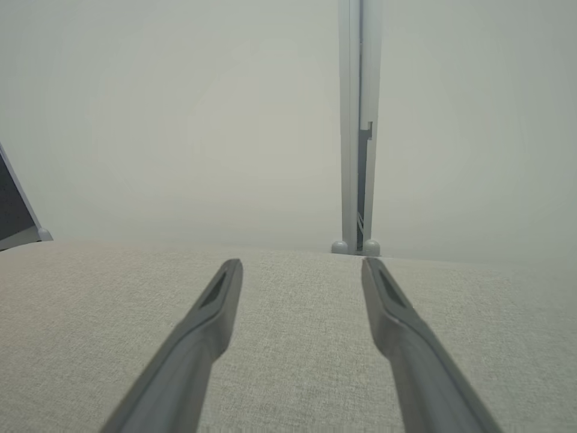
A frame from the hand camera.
camera to the spot at 192,343 distance pls
Round it.

3 inches

Need to know if the spot at 83,409 is further from the camera than the spot at 189,94.

nope

Tell me the depth offset from the spot at 5,314 to the spot at 515,22. Round it.

5 inches

What's the camera's distance to the spot at 442,17? Round it.

19 inches

